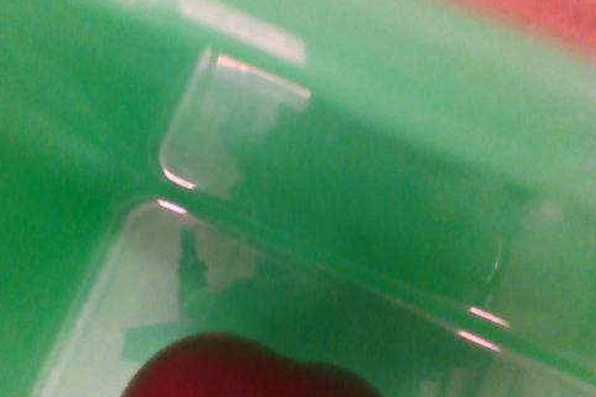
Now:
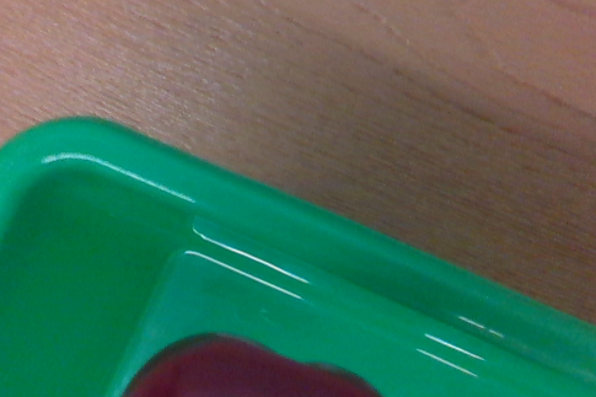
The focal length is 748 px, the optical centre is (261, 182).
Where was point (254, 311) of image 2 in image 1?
[254, 296]
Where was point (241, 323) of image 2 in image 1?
[233, 315]
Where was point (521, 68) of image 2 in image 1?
out of view
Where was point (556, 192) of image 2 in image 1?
out of view
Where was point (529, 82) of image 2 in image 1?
out of view
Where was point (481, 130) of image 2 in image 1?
out of view
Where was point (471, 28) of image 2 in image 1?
out of view
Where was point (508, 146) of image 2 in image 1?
out of view
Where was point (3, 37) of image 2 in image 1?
out of view
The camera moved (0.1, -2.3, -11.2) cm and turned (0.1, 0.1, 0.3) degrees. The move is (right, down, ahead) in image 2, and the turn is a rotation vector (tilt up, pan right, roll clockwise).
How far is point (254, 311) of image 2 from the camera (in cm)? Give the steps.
Match in image 1: (254, 296)
Lens distortion: small
With the camera's turn undone = (254, 296) rotated by (-0.1, -0.1, -0.3) degrees = (253, 297)
Disparity in y = 297 - 311 = -14 px
Pixels from centre = 297 - 182 = 115 px
Depth = (focal length * move down - pixels from centre * move ahead) / disparity = (748 * (-2.3) - 115 * (-11.2)) / (-14) = (-1720.4 - (-1288)) / (-14) = -432.4 / (-14) = 30.9 cm
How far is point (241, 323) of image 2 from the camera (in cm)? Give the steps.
Match in image 1: (233, 315)
Lens distortion: small
With the camera's turn undone = (233, 315) rotated by (-0.1, -0.1, -0.3) degrees = (232, 317)
Disparity in x = 232 - 241 = -9 px, too small to triangulate
Depth ≈ 30.2 cm
